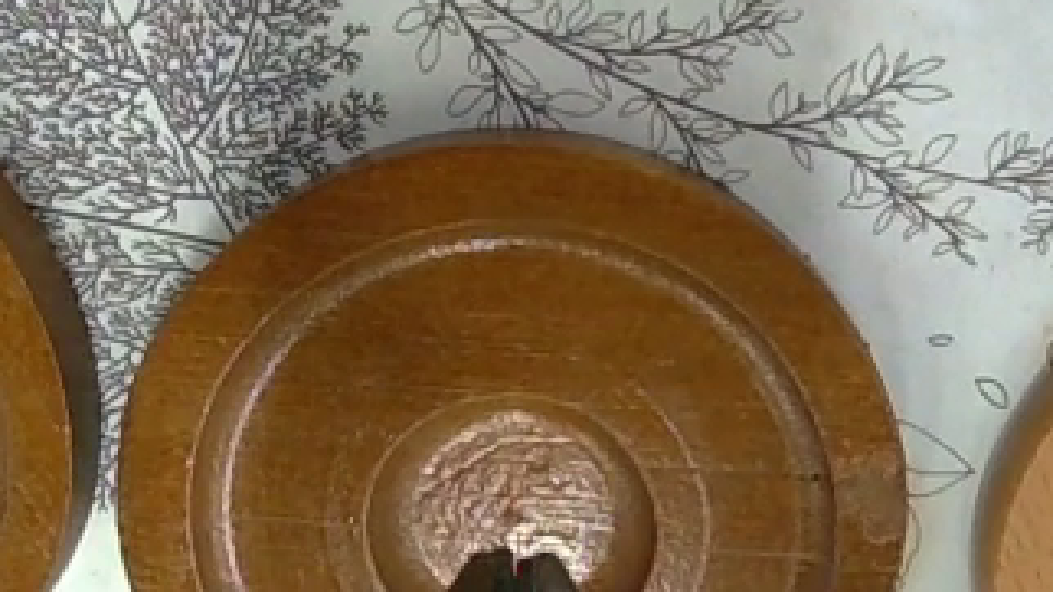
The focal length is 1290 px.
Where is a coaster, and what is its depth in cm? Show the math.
Location: (521, 341)
Endpoints: (126, 442), (901, 457)
Size in pixels = sqrt((901 - 126)**2 + (457 - 442)**2) = 775 px
Actual size ~ 10.5 cm
Distance = focal length * actual size / size in pixels = 1290 * 10.5 / 775 = 17.5 cm
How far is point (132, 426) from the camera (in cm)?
17.4
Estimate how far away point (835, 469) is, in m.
0.173
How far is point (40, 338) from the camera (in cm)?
16.9
